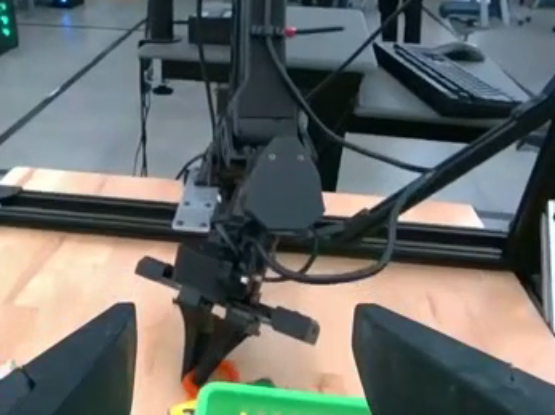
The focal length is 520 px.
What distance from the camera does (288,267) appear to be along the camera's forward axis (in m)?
0.658

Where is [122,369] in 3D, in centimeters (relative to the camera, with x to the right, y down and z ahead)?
(-2.7, 2.8, 8.6)

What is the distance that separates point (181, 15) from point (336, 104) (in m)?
0.374

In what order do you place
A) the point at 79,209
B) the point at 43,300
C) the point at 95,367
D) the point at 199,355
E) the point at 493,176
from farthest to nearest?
the point at 493,176, the point at 79,209, the point at 43,300, the point at 199,355, the point at 95,367

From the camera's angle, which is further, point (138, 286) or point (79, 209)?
point (79, 209)

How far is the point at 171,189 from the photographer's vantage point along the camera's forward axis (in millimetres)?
788

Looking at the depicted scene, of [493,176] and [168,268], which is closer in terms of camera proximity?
[168,268]

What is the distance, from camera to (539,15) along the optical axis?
5.419 meters

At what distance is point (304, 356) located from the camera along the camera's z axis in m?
0.523

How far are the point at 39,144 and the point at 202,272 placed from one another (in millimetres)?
2753

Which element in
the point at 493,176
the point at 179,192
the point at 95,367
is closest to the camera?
the point at 95,367

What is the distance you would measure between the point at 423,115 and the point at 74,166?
7.007 feet

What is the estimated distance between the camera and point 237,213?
1.490 feet

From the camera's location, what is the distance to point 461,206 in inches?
32.65

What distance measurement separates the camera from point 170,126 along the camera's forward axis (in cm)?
310.6

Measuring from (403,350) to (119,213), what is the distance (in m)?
0.663

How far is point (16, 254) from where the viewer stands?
1.997 feet

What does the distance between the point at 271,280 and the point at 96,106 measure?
321.3 cm

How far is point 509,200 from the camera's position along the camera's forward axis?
8.179 ft

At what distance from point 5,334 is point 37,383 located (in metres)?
0.507

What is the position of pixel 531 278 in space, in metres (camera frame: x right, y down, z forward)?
(0.304, 0.088, 0.676)

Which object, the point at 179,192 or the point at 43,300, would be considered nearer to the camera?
the point at 43,300

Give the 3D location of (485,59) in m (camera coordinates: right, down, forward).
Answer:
(0.476, -0.343, 1.305)
